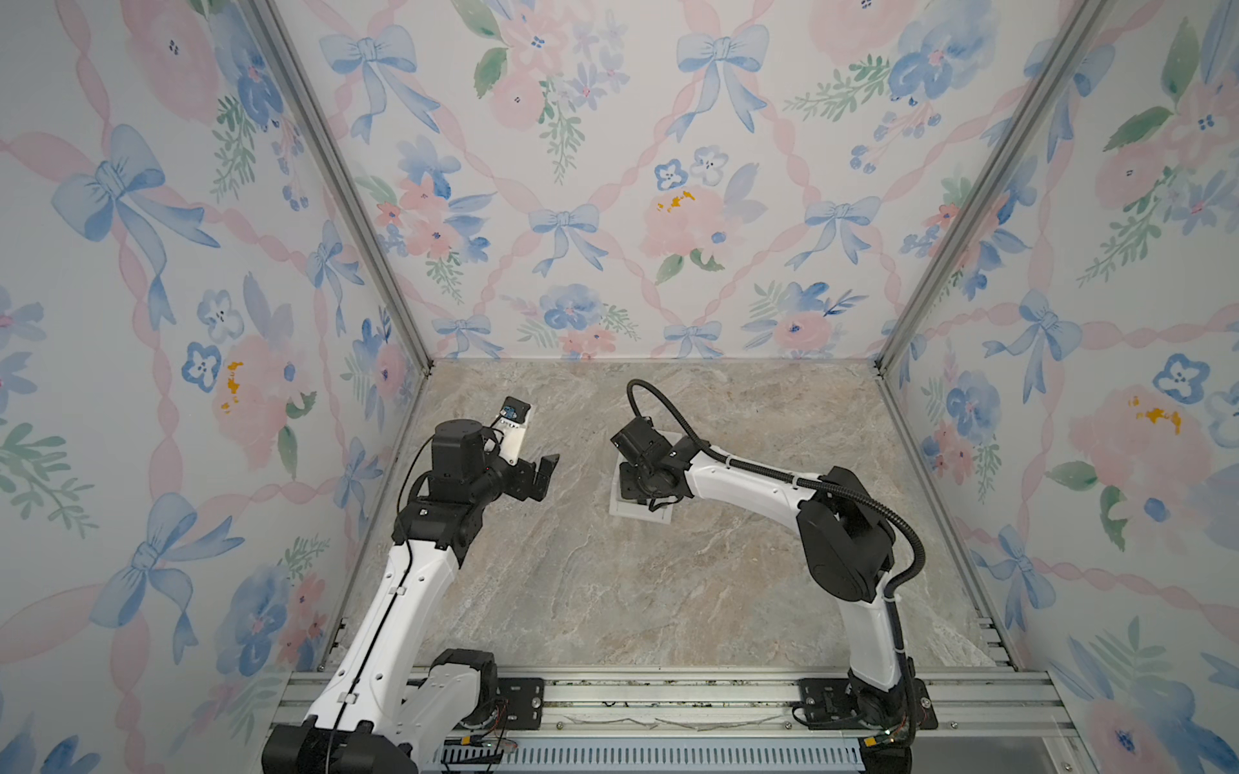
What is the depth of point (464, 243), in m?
1.006
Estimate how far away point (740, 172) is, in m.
0.901
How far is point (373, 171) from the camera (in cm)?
89.6
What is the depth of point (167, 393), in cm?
55.3
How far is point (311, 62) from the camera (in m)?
0.760
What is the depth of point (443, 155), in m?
0.871
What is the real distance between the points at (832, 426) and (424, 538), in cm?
90.6
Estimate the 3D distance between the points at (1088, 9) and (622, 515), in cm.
105.4
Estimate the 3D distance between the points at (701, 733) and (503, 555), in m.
0.447
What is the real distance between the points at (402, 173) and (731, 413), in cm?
82.9
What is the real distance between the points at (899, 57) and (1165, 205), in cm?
41.8
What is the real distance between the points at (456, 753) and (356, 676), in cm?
44.1
